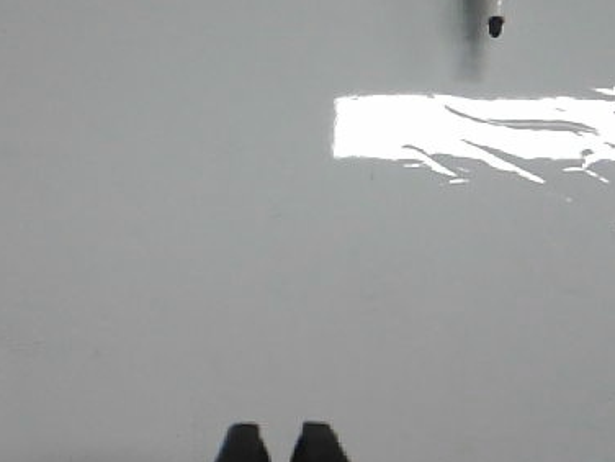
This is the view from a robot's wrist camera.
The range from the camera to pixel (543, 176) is 0.325 meters.
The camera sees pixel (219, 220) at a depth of 0.312 meters.
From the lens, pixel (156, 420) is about 0.284 meters away.
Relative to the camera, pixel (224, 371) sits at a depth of 0.292 meters.
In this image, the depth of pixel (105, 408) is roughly 0.285 meters.
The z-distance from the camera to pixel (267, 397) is 0.289 meters.
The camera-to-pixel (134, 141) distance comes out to 0.322 meters.
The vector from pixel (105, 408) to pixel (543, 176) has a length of 0.191 meters.
